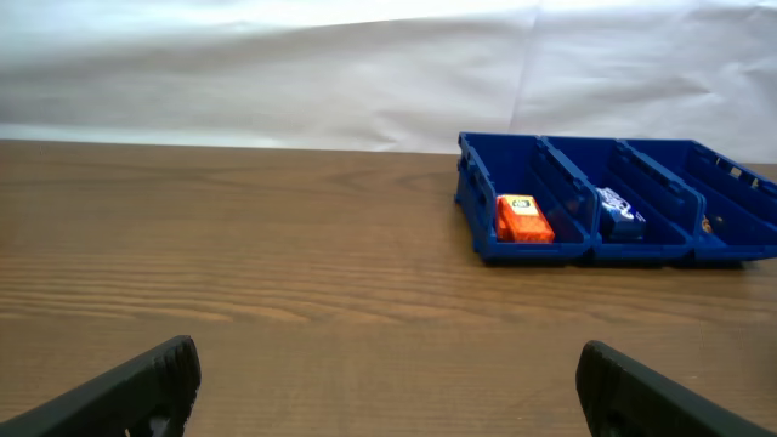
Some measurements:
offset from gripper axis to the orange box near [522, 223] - right 11.8 cm, down 9.7 cm
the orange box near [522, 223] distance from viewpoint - 37.4 cm
